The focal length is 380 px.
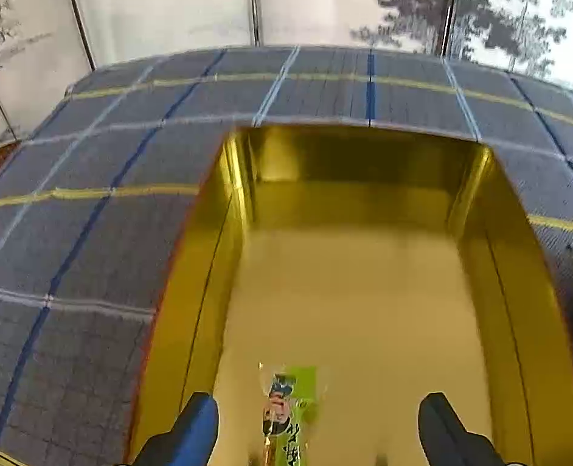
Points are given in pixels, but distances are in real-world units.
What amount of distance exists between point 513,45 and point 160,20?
0.93 meters

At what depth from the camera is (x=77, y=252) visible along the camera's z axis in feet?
0.79

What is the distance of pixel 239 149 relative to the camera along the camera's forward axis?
24.0cm

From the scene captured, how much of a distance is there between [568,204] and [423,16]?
751 mm

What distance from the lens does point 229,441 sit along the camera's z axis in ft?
0.49

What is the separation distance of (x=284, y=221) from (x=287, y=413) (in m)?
0.13

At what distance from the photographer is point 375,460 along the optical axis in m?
0.14

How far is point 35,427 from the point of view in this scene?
15.4cm

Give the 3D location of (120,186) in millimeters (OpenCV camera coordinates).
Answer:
(-137, -43, 289)

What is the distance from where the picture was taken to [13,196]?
0.31m

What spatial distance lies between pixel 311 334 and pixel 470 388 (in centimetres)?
8.7

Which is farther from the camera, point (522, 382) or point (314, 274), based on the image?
point (314, 274)

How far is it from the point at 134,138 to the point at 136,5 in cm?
76.0

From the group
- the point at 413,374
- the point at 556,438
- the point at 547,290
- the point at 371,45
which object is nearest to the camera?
the point at 556,438

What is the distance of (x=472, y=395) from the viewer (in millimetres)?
155

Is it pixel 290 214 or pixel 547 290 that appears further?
pixel 290 214

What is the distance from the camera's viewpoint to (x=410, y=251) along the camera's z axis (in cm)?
21.9

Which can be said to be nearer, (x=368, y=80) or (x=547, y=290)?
(x=547, y=290)

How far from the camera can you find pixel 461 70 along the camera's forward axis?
1.426 ft

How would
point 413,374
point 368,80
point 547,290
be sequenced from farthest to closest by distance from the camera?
point 368,80
point 413,374
point 547,290

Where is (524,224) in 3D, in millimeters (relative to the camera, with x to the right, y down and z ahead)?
(123, -9, 169)

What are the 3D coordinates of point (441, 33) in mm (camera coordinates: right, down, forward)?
(370, -526, 802)

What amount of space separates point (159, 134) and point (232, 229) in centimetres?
16.6
